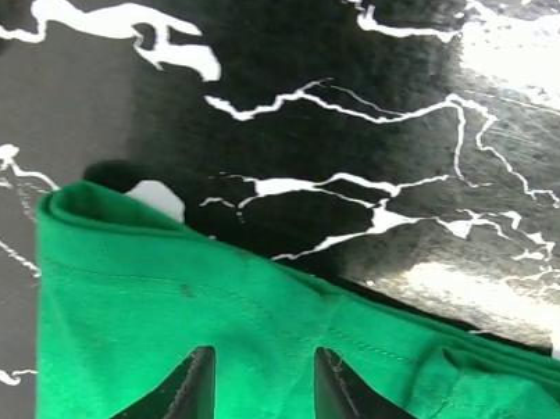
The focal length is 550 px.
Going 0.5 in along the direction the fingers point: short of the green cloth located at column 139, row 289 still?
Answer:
yes
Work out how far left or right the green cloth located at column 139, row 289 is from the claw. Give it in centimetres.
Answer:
3.7 cm left
